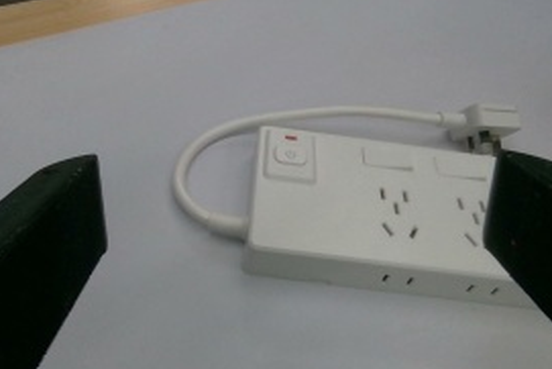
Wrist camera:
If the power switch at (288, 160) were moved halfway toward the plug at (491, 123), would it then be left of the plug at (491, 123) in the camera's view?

yes

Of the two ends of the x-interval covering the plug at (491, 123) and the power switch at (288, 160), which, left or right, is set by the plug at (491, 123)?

right

